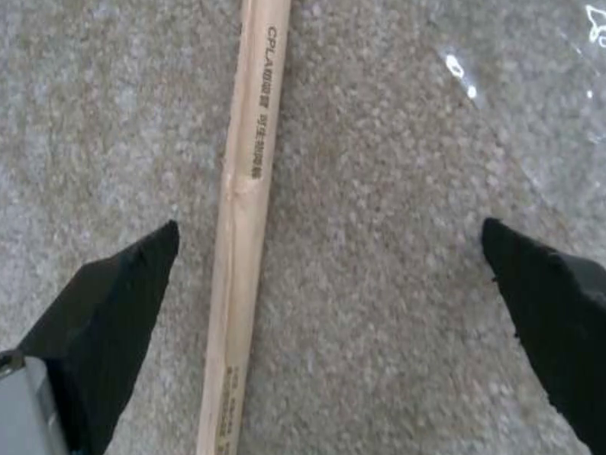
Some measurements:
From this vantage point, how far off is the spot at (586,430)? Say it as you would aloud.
Eight centimetres
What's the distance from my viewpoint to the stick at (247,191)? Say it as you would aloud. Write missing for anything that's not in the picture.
Twelve centimetres
